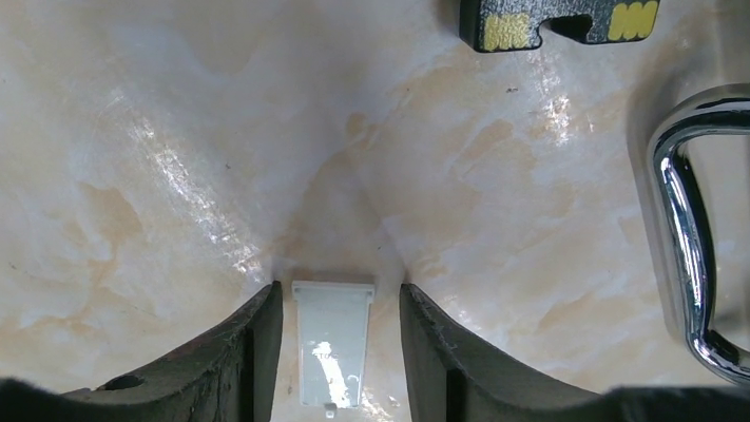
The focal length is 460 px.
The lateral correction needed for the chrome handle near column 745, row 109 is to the right.
